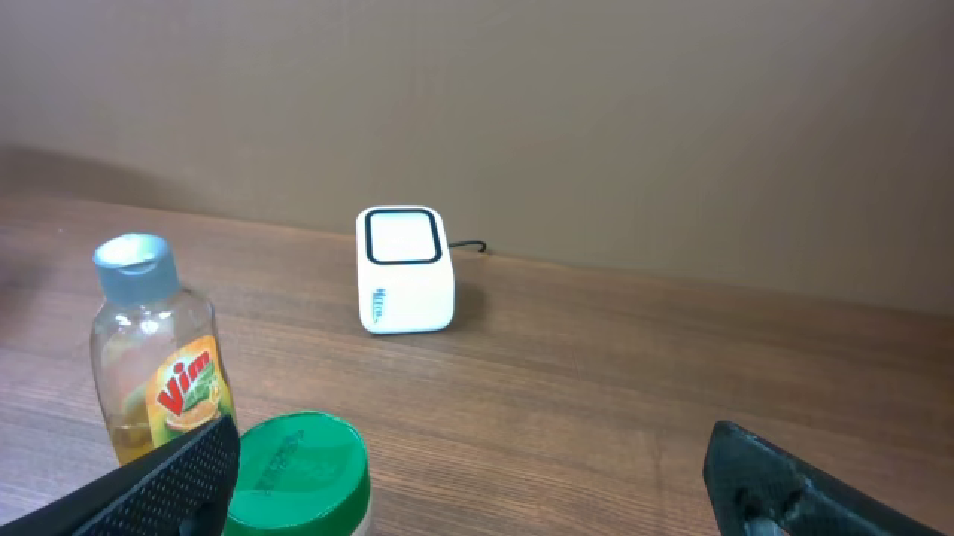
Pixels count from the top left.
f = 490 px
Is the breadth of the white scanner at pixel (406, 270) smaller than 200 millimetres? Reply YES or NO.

YES

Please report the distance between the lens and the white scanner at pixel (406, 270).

About 447 millimetres from the camera.

